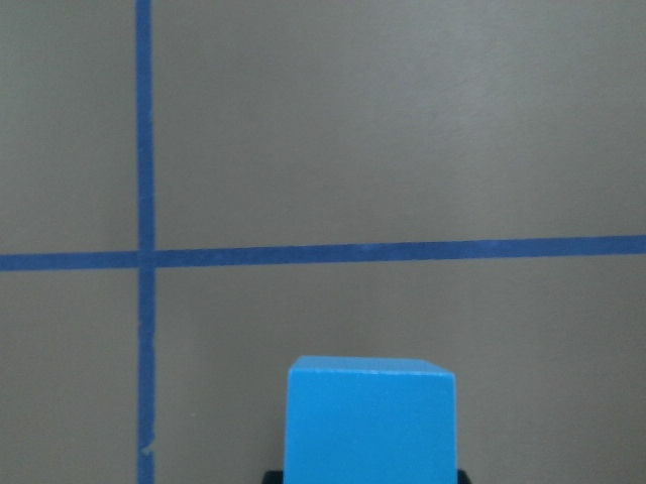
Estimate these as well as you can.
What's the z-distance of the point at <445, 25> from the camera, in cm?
26.9 cm.
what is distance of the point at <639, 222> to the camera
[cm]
24.8 cm.
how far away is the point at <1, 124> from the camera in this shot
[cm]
28.3 cm.
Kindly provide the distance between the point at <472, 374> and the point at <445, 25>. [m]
0.197 m.
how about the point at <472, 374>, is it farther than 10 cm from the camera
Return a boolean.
True
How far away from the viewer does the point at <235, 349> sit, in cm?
25.7 cm.
